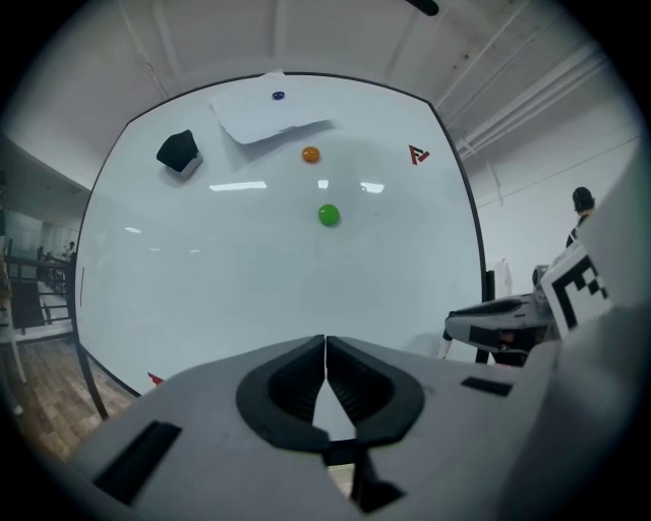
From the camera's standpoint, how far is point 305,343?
0.091m

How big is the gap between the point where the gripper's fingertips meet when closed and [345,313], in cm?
11.0

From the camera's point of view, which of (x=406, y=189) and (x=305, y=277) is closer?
(x=305, y=277)

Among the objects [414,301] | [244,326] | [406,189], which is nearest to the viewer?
[244,326]

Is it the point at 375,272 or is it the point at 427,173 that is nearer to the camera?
the point at 375,272

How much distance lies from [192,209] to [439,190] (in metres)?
0.475

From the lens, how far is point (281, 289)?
0.210m

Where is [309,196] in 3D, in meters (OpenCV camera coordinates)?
(-0.025, -0.101, 0.231)

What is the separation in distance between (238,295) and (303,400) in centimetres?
17.5

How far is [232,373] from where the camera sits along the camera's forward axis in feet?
0.172

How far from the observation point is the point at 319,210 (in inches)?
8.70

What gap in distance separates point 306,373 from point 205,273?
21.7 cm

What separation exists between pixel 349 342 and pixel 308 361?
29 mm

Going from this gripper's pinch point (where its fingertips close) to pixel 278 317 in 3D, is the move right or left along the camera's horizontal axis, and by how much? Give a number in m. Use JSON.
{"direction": "left", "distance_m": 0.075}

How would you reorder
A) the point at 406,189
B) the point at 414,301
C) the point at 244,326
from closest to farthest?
1. the point at 244,326
2. the point at 414,301
3. the point at 406,189

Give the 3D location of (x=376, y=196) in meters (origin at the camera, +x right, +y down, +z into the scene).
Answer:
(0.087, -0.108, 0.243)

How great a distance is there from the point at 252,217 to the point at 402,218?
245 mm

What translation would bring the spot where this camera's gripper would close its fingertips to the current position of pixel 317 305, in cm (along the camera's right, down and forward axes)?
(-1.9, 1.1, 10.3)

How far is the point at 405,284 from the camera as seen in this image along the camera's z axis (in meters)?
0.230

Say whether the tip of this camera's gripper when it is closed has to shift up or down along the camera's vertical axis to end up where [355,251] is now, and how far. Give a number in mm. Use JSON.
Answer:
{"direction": "up", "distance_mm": 67}

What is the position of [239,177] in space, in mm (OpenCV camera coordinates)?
(-147, -142, 223)

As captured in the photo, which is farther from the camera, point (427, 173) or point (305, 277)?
point (427, 173)

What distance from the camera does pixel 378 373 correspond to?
0.058m

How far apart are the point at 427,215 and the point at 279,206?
0.263 m

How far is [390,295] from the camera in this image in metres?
0.225

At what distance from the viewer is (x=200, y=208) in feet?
0.691

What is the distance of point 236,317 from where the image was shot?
19.9 centimetres
